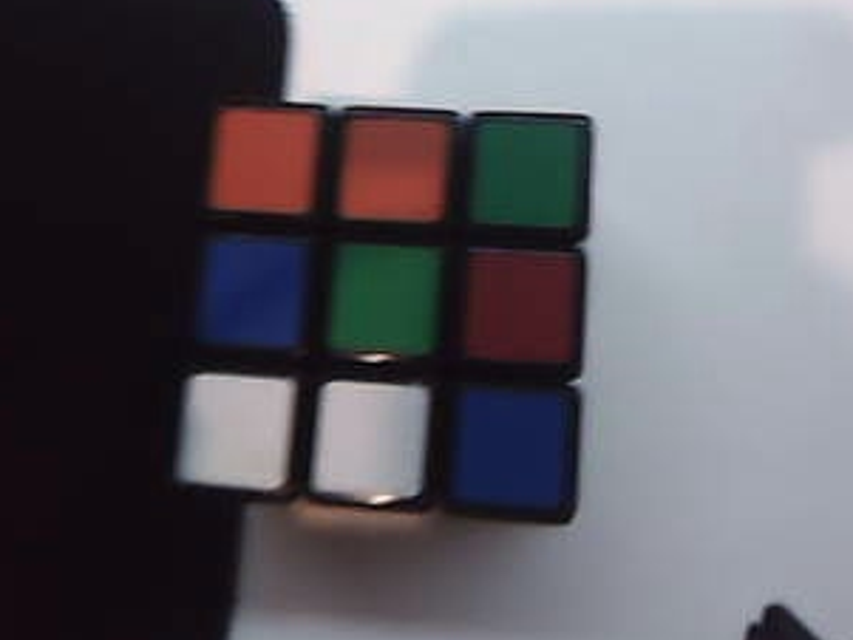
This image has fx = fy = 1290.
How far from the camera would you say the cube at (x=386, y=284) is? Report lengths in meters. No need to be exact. ~0.19 m.
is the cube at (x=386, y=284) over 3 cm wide No.
